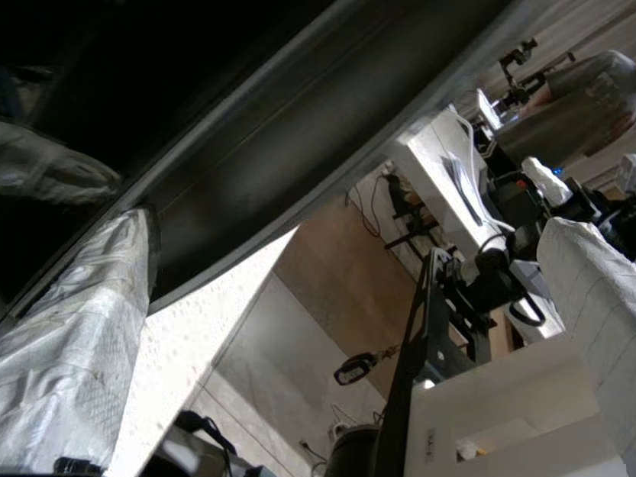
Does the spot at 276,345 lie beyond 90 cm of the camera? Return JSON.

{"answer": true}

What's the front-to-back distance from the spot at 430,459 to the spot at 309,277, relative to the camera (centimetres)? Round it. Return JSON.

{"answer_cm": 142}

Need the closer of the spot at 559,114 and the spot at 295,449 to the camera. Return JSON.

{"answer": "spot at 295,449"}

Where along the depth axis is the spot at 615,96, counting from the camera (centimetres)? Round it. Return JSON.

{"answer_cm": 168}

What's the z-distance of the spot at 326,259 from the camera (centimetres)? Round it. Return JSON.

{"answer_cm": 201}

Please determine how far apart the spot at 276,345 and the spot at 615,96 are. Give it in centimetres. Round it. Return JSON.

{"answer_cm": 139}

